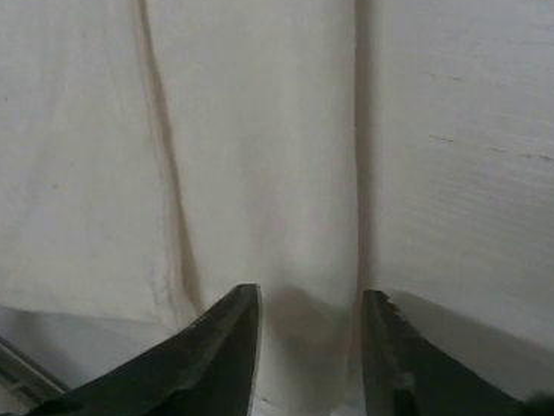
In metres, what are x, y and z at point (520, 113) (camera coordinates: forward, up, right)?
(0.120, 0.020, 0.051)

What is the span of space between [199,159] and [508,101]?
0.098 meters

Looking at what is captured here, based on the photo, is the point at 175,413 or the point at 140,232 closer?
the point at 175,413

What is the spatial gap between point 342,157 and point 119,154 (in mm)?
99

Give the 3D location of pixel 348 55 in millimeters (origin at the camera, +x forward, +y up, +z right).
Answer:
(142, 36, 17)

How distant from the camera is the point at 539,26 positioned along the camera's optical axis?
0.374 ft

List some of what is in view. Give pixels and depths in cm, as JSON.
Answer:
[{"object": "white cloth", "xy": [288, 140], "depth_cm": 15.9}]

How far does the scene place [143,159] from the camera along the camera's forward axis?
0.205 m

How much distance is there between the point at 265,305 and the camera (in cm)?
18.1

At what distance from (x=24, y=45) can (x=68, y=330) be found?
12.7 centimetres

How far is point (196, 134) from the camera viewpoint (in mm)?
186

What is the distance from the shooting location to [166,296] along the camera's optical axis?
0.689 feet

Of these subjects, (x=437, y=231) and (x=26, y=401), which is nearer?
(x=437, y=231)

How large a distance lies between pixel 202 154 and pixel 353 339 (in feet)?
0.238

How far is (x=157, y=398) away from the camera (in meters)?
0.080

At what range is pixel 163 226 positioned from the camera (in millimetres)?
205

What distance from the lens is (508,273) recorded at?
13.0cm

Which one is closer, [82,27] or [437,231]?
[437,231]
